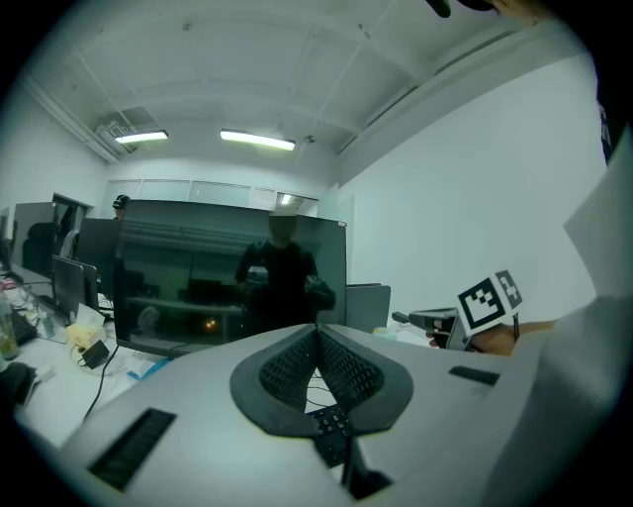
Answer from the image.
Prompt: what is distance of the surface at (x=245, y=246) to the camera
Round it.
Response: About 34 centimeters.

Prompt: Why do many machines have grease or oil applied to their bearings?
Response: Lubrication reduces friction and wear between the moving parts.

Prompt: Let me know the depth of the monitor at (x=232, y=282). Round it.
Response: About 33 centimeters.

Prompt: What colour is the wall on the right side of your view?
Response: White

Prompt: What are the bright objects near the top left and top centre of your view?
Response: Ceiling lights

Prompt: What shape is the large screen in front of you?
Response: Rectangular

